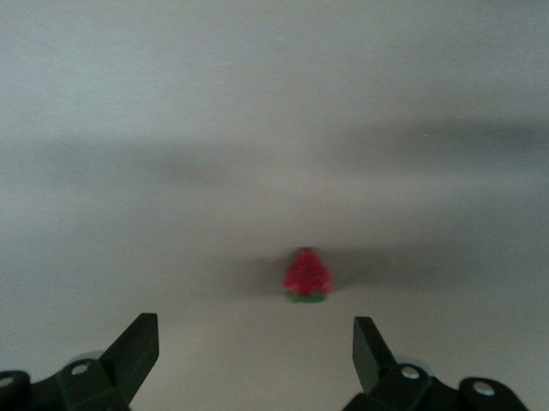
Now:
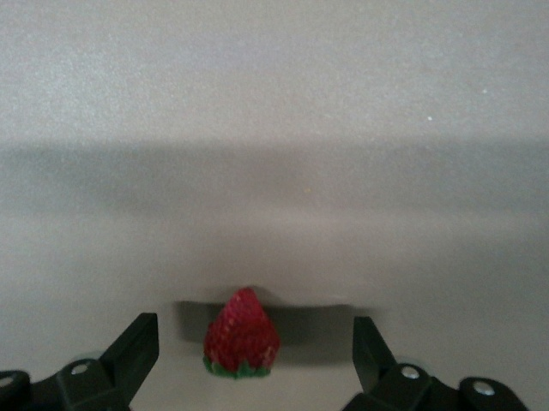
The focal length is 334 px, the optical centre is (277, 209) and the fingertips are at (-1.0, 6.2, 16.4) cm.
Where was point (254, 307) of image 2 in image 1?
[314, 259]
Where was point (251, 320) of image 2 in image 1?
[313, 267]
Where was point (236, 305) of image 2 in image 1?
[301, 258]
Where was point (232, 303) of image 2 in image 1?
[298, 257]
